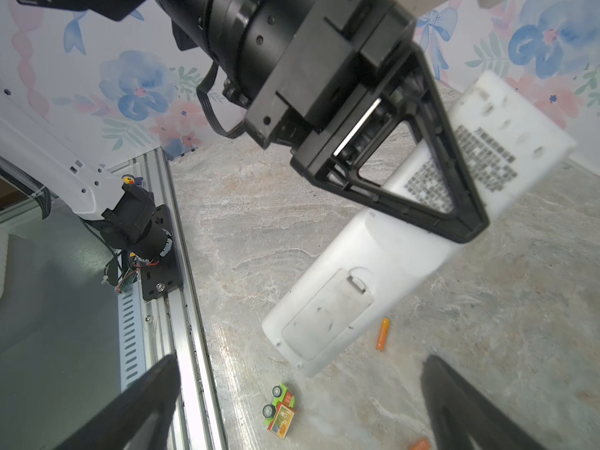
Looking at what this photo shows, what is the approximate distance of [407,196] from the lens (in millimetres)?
123

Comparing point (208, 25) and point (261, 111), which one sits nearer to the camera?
point (261, 111)

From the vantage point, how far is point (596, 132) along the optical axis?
17.20 inches

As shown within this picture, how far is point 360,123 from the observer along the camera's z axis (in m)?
0.106

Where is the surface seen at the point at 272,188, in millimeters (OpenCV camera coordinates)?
(-60, -75, 548)

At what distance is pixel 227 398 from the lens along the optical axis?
1.162 ft

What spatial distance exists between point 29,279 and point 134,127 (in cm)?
38.1

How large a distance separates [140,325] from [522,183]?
0.518 metres

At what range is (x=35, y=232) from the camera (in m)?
0.593

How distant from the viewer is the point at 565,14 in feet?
1.368

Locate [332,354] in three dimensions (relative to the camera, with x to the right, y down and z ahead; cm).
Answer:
(2.0, 7.4, 15.3)

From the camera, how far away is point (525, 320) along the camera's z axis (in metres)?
0.344

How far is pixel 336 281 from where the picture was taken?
0.466ft

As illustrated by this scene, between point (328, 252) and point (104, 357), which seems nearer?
point (328, 252)

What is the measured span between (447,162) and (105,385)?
52.2cm

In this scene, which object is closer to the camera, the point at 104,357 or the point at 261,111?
the point at 261,111

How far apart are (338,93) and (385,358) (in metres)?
0.349

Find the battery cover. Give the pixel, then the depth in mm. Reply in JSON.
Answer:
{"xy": [326, 312], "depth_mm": 147}
